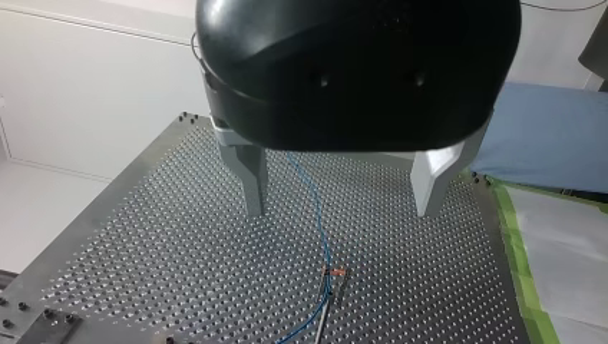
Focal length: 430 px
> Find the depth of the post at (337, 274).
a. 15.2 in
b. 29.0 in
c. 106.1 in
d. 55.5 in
b.
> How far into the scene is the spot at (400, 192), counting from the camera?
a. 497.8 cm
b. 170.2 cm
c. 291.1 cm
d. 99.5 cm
d.
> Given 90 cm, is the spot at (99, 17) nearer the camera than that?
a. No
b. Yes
a.
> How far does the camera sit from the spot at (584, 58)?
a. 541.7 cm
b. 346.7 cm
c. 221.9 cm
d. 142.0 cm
d.
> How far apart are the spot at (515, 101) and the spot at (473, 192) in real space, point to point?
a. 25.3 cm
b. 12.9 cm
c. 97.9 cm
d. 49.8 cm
d.
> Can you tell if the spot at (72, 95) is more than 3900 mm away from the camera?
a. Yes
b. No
b.
